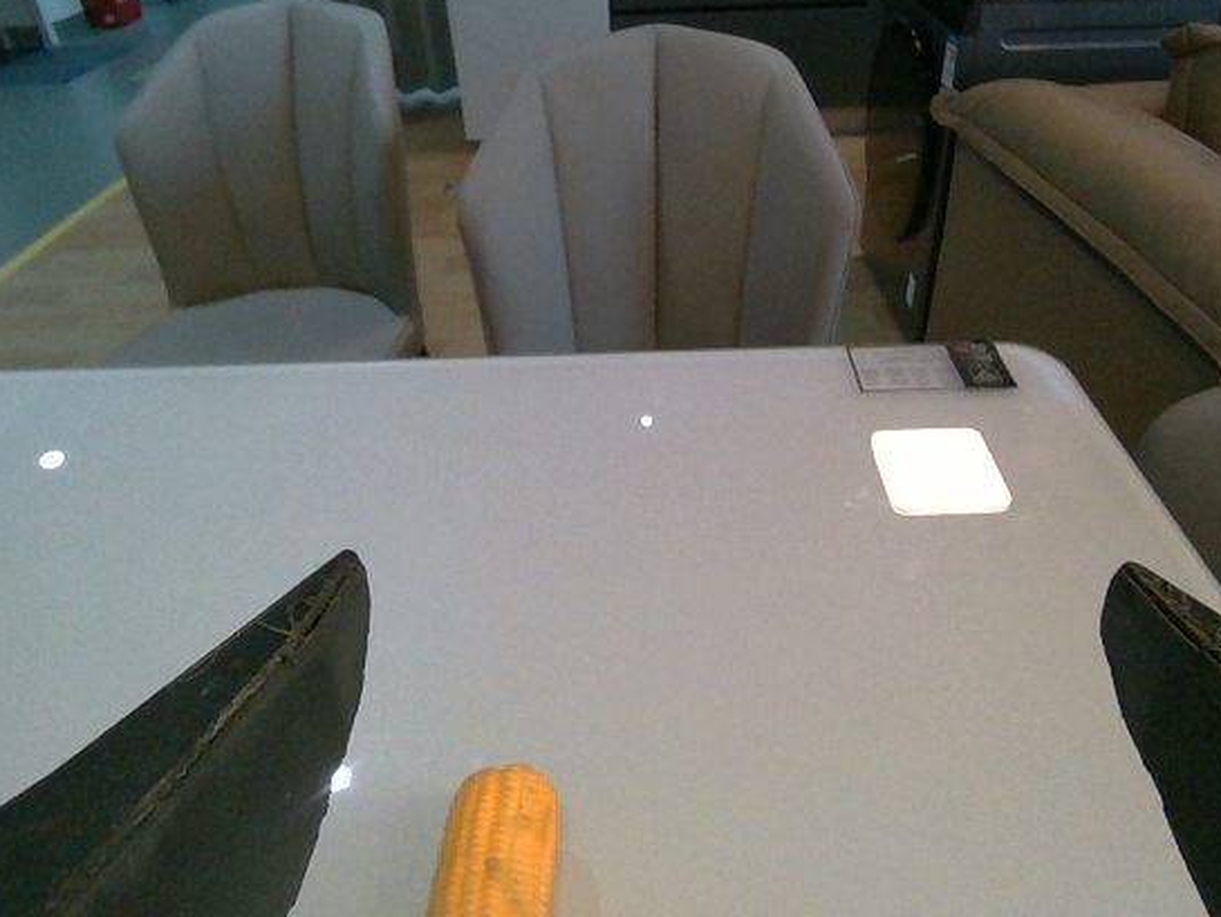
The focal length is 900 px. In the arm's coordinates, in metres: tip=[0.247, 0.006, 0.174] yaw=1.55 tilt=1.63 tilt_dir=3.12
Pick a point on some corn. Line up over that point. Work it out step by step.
Corn: at (498, 841)
Where the gripper would land: below the image
Error right in the image ≈ -0.083 m
Error up in the image ≈ 0.161 m
Image right, in the arm's axes = (cos(yaw), sin(yaw)) = (cos(1.55), sin(1.55)) = (0.021, 1.000)
Image up, in the arm's axes = (-sin(yaw), cos(yaw)) = (-1.000, 0.021)
Move = error right × image right + error up × image up = -0.083 × (0.021, 1.000) + 0.161 × (-1.000, 0.021) = (-0.163, -0.080) m
New position = tip + move = (0.247, 0.006) + (-0.163, -0.080) = (0.084, -0.074) m
Distance to move = √((-0.163)² + (-0.080)²) = 0.182 m
Lined up before moving (within 0.02 m)? 0.182 ≥ 0.02, so no
